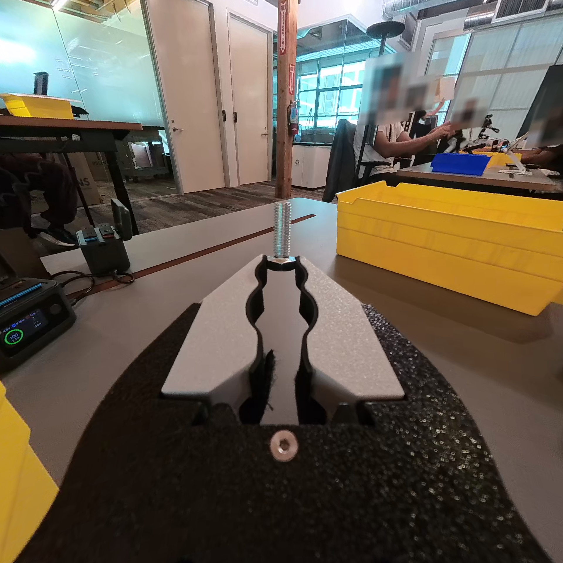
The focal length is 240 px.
Query: please estimate depth for the spot at [110, 206]
Give it in metres. Round it.
Result: ~3.1 m.
Query: How much distance separates the camera from the spot at [196, 118], in metres? Round it.
Result: ~3.6 m.
Query: Which sits further from the lens, the spot at [232, 288] or the spot at [62, 179]?
Result: The spot at [62, 179].
Query: Compare the spot at [165, 344] with the spot at [84, 188]: which one is closer to the camera?
Result: The spot at [165, 344].
Query: I'd like the distance from the camera to the spot at [326, 79]. Give it in metres. Round it.
Result: ~4.9 m.
Query: I'd like to know the distance between the spot at [196, 118] and the spot at [326, 79]. Give it in metres. Round it.
Result: ~3.0 m.
